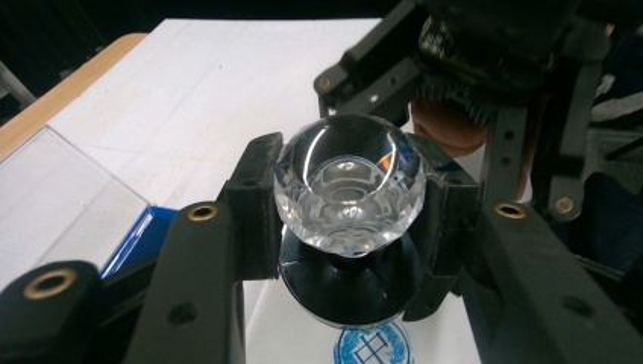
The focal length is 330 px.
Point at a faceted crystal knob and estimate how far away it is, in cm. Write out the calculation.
Position in the image: (349, 169)
Edge pixels: (350, 116), (350, 257)
Size in the image = 257 - 116 = 141 px
True size ≈ 4.1 cm
Distance from the camera = focal length × true size / size in the image = 330 × 4.1 / 141 = 9.6 cm
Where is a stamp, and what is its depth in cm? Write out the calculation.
Position in the image: (376, 345)
Edge pixels: (337, 342), (408, 342)
Size in the image = 408 - 337 = 71 px
True size ≈ 4.0 cm
Distance from the camera = focal length × true size / size in the image = 330 × 4.0 / 71 = 18.6 cm
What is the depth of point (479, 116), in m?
0.135
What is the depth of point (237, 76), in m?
0.388
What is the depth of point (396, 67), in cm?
13.9
